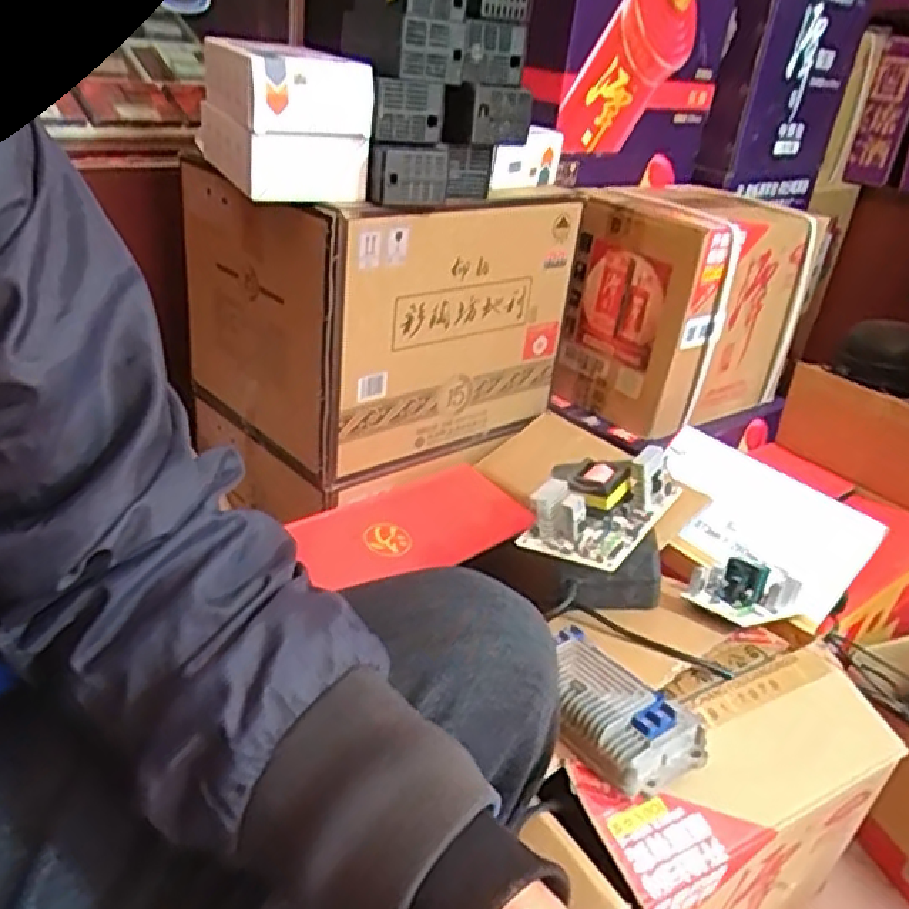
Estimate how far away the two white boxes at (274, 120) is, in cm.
83.6
